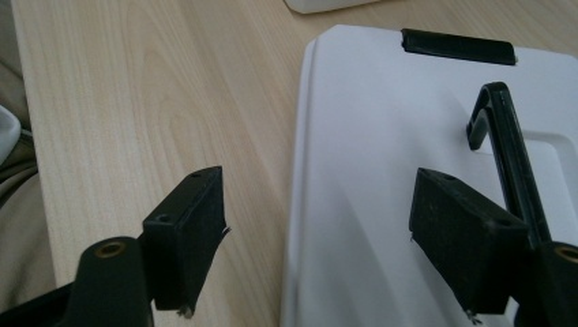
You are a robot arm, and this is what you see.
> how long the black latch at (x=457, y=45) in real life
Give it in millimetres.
68
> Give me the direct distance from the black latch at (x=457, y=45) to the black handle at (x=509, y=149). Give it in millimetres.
95
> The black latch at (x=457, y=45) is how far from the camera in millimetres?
172
